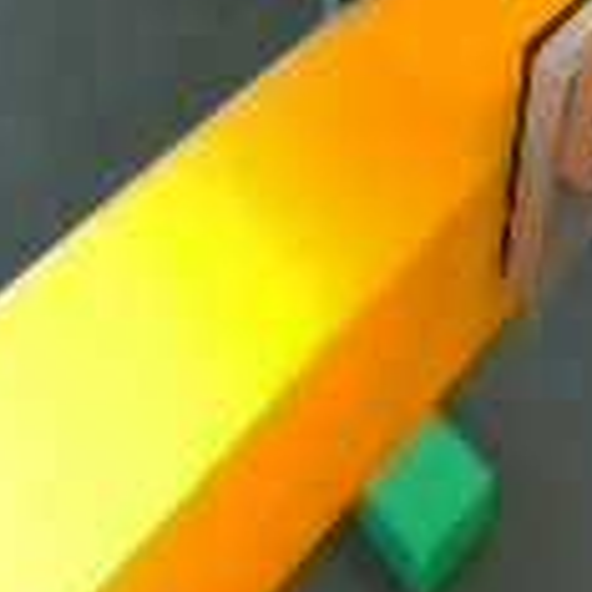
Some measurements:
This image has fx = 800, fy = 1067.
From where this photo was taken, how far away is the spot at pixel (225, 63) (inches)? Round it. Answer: 17 inches
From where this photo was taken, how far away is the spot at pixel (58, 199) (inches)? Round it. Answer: 16 inches
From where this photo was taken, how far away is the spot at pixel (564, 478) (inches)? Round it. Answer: 14 inches
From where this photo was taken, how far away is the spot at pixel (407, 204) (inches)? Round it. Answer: 5 inches
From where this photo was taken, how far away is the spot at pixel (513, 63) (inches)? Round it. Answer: 5 inches
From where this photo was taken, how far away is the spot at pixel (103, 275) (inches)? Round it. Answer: 5 inches
